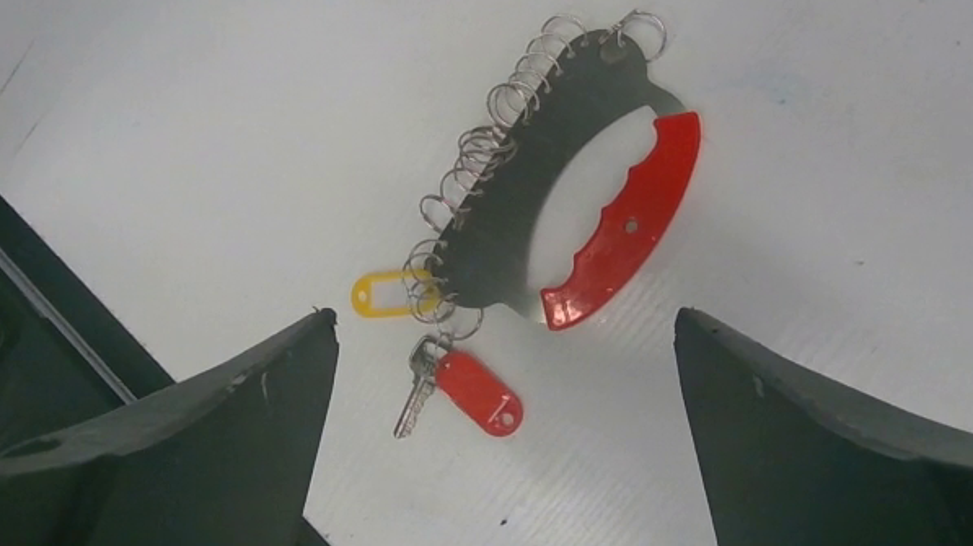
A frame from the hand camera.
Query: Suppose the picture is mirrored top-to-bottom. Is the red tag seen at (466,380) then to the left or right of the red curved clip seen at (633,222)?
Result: left
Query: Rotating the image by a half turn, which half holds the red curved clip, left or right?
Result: left
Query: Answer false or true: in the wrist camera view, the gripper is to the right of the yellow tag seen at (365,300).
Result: true
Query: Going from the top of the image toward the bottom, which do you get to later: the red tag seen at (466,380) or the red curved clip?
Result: the red tag
